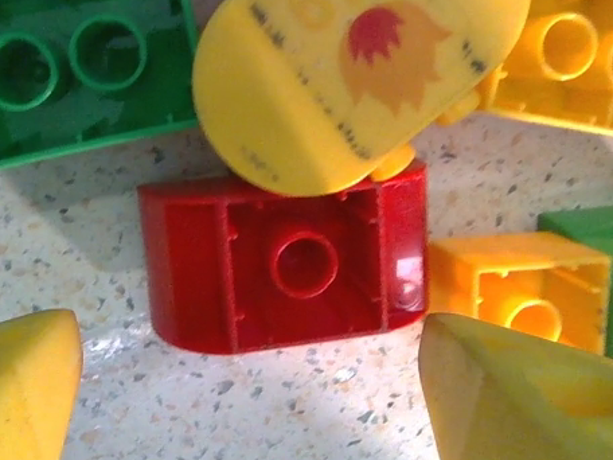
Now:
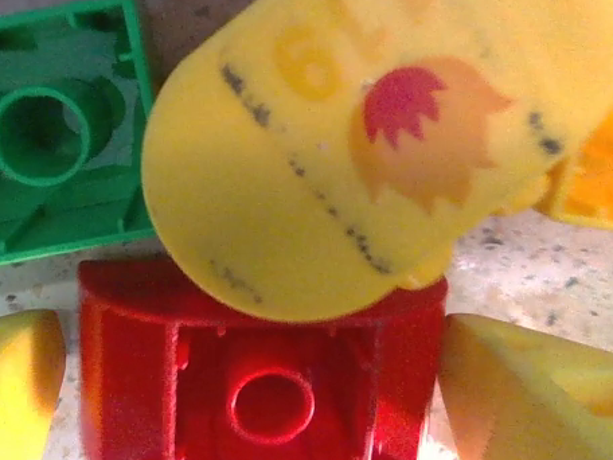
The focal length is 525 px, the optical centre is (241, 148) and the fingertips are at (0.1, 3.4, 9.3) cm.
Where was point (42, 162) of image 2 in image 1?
[109, 72]
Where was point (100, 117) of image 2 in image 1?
[151, 41]
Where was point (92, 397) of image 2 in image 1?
[161, 275]
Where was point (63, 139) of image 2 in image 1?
[125, 56]
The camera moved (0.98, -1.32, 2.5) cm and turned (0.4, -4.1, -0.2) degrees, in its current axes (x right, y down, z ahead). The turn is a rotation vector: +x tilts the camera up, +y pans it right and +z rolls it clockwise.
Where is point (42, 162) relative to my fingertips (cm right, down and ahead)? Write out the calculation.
In image 1: (109, 72)
Lens distortion: small
Corrected for the turn = (109, 72) rotated by (-0.4, 4.1, 0.2) degrees = (149, 76)
Disparity in x = 149 − 42 = 107 px
Pixels from centre = 149 − 241 = -92 px
Depth = (focal length × move right − pixels from centre × move ahead) ÷ disparity = (525 × 0.98 − (-92) × 2.5) ÷ 107 = (514.5 − (-230)) ÷ 107 = 744.5 ÷ 107 = 7.0 cm
Right of the camera = (x − centre x) × depth ÷ focal length = (42 − 241) × 7.0 ÷ 525 = -2.7 cm
Down from the camera = (y − centre y) × depth ÷ focal length = (162 − 148) × 7.0 ÷ 525 = 0.2 cm
Offset = (right, down, depth) − fingertips = (-2.7, 0.2, 7.0) − (0.1, 3.4, 9.3) = (-2.8, -3.2, -2.3) cm
Would closing now pinch that exact spot? no
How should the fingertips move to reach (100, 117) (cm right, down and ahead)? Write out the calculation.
In image 1: (151, 41)
Lens distortion: small
Corrected for the turn = (151, 41) rotated by (-0.4, 4.1, 0.2) degrees = (190, 46)
Disparity in x = 190 − 100 = 90 px
Pixels from centre = 190 − 241 = -51 px
Depth = (focal length × move right − pixels from centre × move ahead) ÷ disparity = (525 × 0.98 − (-51) × 2.5) ÷ 90 = (514.5 − (-127.5)) ÷ 90 = 642 ÷ 90 = 7.1 cm
Right of the camera = (x − centre x) × depth ÷ focal length = (100 − 241) × 7.1 ÷ 525 = -1.9 cm
Down from the camera = (y − centre y) × depth ÷ focal length = (117 − 148) × 7.1 ÷ 525 = -0.4 cm
Offset = (right, down, depth) − fingertips = (-1.9, -0.4, 7.1) − (0.1, 3.4, 9.3) = (-2.0, -3.8, -2.2) cm
Would closing now pinch that exact spot? no
